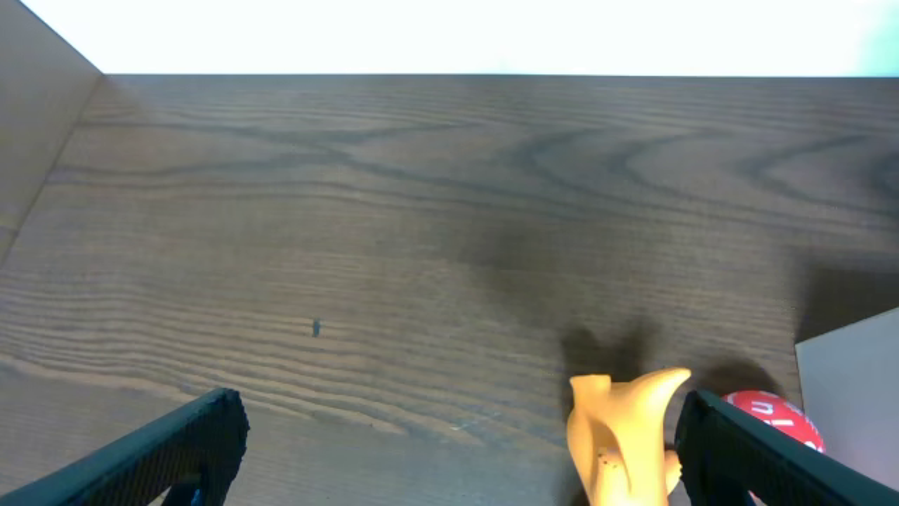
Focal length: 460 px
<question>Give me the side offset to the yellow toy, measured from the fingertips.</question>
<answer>10.0 centimetres right</answer>
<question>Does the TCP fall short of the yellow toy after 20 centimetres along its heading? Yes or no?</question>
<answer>no</answer>
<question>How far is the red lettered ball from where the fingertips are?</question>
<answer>26.3 centimetres</answer>
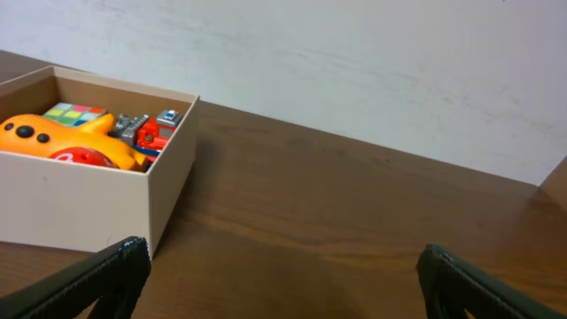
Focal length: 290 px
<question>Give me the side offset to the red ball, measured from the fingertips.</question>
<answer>17.1 centimetres left</answer>
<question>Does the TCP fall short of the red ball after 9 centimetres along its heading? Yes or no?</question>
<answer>yes</answer>
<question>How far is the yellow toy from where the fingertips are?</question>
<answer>29.8 centimetres</answer>
